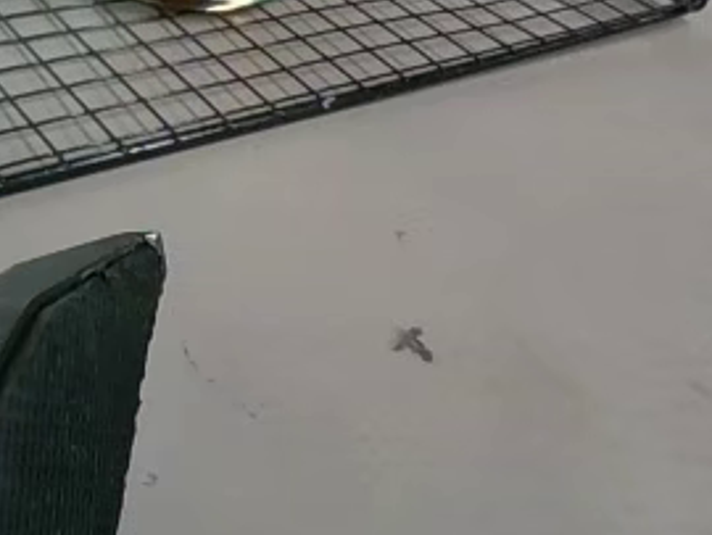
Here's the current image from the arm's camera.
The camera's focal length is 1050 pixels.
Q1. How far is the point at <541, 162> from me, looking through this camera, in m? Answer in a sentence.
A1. I'd say 0.233 m.

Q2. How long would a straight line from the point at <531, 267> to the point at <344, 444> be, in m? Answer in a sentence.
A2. They're about 0.061 m apart.

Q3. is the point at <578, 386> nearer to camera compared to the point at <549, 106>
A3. yes

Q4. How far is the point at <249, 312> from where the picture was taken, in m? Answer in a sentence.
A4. I'd say 0.181 m.

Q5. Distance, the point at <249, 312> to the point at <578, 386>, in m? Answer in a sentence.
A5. My estimate is 0.058 m.

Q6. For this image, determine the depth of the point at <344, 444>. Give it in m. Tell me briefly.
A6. Maybe 0.162 m.

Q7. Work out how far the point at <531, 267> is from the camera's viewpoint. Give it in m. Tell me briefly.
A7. 0.203 m or so.

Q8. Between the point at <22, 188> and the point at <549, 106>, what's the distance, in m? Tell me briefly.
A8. 0.126 m or so.

